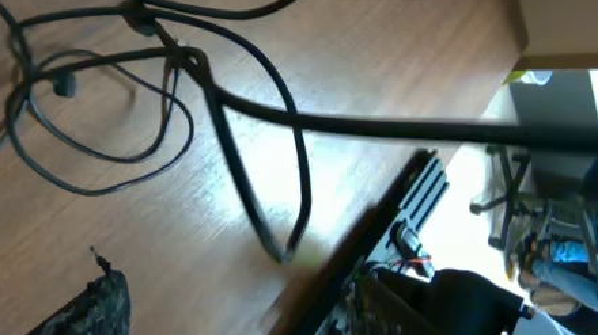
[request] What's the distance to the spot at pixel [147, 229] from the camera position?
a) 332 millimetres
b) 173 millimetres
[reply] a
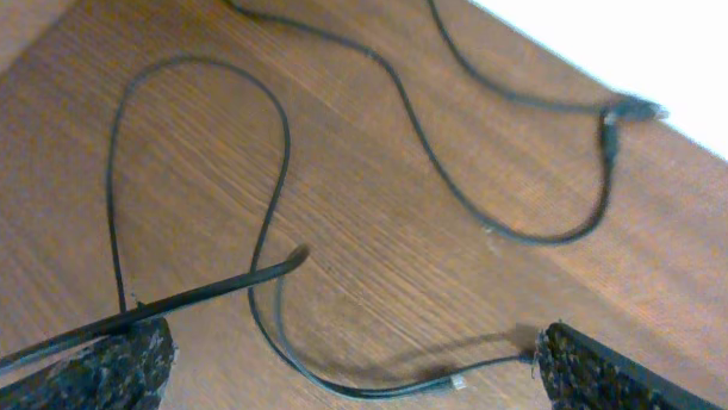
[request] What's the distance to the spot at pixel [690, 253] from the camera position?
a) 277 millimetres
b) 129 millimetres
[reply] a
